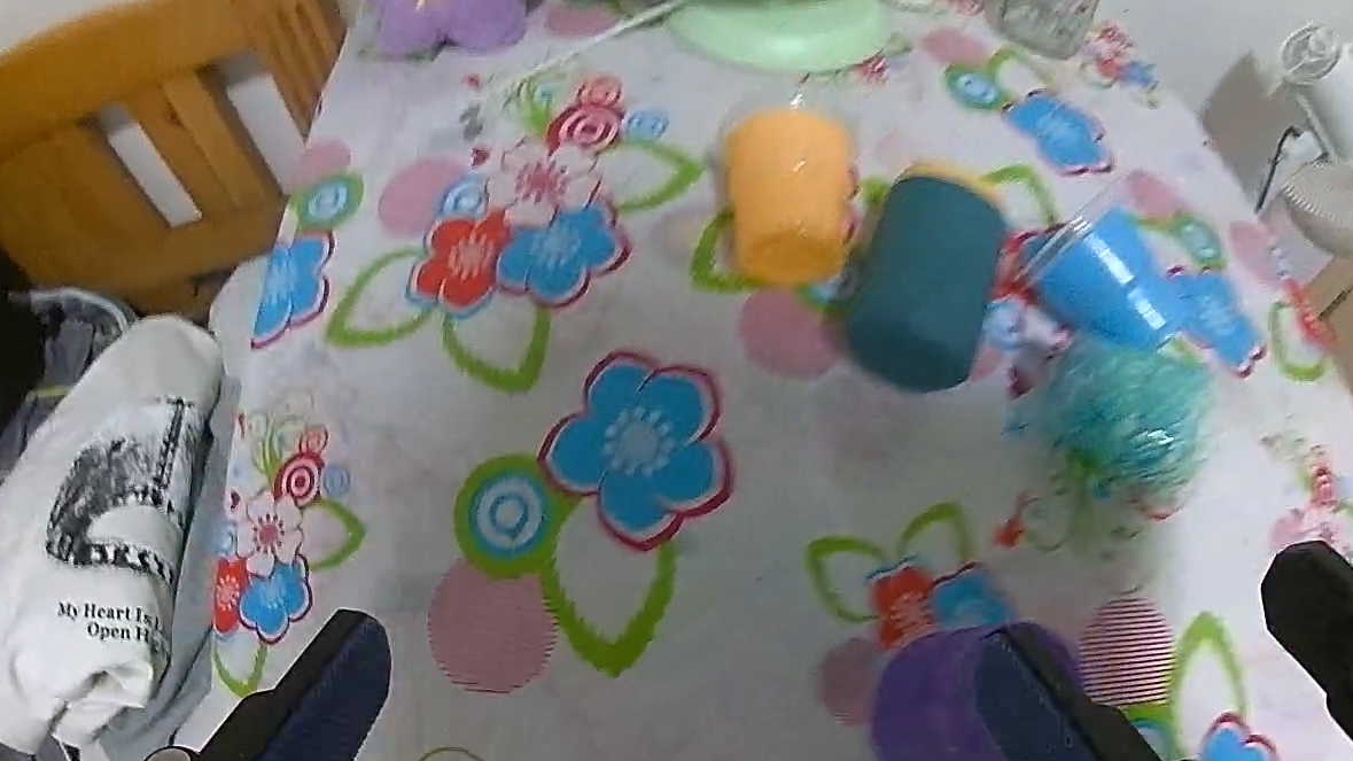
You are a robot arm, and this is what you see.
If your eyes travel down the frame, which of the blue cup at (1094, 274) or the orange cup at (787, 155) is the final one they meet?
The blue cup.
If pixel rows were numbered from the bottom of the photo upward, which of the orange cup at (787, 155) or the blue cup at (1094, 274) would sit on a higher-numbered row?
The orange cup.
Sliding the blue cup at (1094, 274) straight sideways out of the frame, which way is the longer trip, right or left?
Left.
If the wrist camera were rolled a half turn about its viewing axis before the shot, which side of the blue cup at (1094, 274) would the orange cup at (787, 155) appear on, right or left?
Right.
